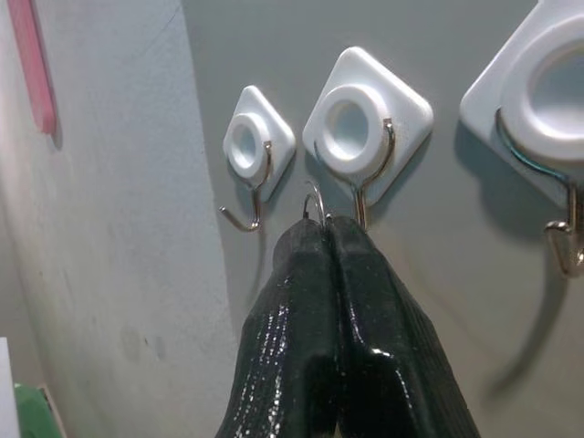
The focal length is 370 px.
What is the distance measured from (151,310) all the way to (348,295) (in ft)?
0.970

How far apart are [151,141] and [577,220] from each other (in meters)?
0.240

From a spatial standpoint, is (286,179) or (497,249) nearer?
(497,249)

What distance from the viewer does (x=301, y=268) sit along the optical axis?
7.0cm

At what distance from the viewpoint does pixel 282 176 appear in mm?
150

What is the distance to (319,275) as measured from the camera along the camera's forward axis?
6.9 cm

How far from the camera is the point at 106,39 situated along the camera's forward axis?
27.9 centimetres

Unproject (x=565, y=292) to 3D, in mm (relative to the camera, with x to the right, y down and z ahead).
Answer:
(60, 17, 81)

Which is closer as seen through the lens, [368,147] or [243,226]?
[368,147]

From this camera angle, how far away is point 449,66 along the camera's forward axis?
0.091 m

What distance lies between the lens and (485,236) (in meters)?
0.092

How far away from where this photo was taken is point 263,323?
61mm

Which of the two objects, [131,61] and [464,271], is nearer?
[464,271]

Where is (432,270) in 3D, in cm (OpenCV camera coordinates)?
(4.0, 1.6, 10.5)

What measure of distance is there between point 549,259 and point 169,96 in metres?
0.207

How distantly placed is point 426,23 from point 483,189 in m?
0.045

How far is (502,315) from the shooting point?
9.3cm

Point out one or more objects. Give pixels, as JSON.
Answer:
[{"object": "key ring", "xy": [317, 201]}]
